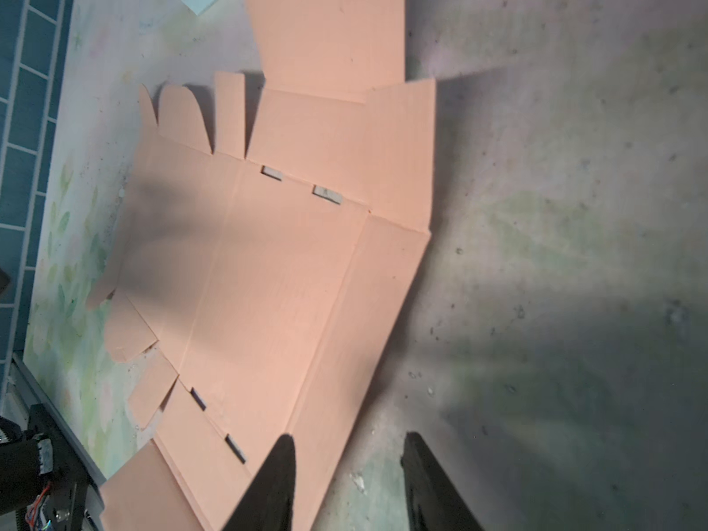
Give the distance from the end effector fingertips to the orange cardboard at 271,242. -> roughly 112 mm
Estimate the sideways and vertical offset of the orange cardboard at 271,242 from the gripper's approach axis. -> left by 40 mm, up by 27 mm
